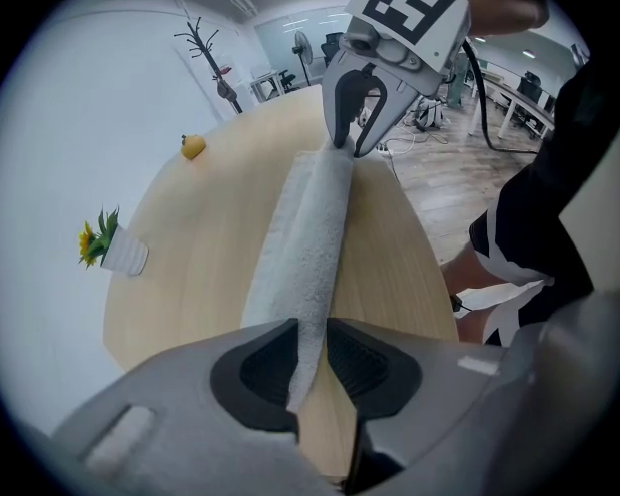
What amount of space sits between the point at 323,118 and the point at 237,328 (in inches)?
16.61

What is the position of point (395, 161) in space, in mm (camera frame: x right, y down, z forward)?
(769, -775, 1147)

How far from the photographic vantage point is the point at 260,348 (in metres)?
0.065

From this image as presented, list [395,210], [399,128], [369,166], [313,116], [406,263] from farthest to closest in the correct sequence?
[399,128] → [313,116] → [369,166] → [395,210] → [406,263]

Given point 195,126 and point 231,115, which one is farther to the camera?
point 231,115

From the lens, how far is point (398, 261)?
130mm

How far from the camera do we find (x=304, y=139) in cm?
25.5

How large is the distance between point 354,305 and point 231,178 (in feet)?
0.992

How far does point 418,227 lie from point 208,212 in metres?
0.315

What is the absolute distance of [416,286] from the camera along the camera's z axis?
117 millimetres

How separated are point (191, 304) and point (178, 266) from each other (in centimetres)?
8.6

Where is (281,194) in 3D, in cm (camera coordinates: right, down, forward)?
(-3.8, -7.3, 19.9)

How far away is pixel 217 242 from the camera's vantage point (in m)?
0.200

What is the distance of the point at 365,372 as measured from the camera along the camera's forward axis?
0.212ft

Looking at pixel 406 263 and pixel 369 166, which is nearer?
pixel 406 263

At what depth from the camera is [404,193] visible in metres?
0.156

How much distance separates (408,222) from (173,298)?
0.339m

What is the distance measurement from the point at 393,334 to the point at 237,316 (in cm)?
14.6

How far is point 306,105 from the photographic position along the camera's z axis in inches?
13.90

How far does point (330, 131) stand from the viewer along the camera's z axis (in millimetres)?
159

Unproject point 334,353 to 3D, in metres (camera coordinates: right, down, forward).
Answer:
(0.018, 0.078, 0.098)

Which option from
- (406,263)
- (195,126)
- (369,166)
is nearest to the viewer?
(406,263)

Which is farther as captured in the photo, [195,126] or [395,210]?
[195,126]
